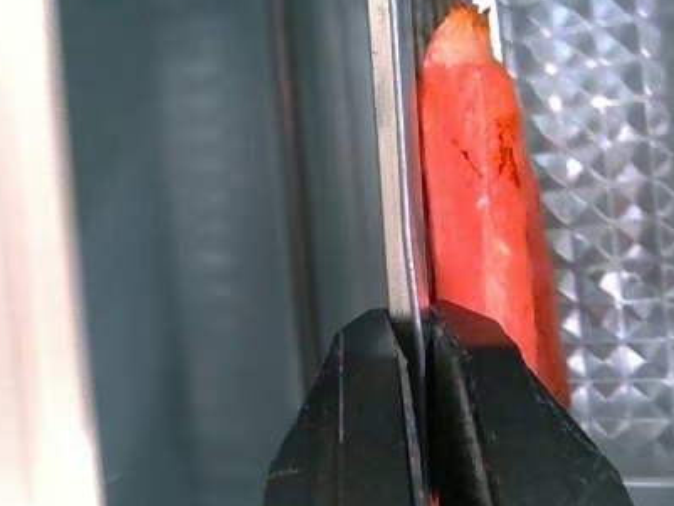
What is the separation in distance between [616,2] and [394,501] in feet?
0.867

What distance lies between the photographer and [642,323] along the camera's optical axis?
0.274 meters

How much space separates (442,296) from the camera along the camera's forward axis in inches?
3.79

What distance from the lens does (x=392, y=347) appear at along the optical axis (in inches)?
3.11

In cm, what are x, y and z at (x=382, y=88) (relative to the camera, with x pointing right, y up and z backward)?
(0.6, 2.3, -9.4)

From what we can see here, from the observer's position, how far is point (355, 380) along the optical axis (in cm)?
7.4

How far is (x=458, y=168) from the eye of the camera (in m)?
0.098

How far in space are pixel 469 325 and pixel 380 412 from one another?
1.9 cm

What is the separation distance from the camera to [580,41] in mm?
278

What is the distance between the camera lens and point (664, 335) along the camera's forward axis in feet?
0.888

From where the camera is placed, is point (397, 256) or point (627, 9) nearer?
point (397, 256)

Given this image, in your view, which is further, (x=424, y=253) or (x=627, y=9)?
(x=627, y=9)

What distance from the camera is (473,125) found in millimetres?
97

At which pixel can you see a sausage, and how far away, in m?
(481, 187), 0.098 m

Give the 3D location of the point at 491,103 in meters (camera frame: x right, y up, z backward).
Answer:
(0.023, 0.022, -0.098)

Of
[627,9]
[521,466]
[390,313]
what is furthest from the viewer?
[627,9]

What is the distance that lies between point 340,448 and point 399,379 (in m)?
0.011

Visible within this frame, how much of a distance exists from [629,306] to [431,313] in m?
0.217
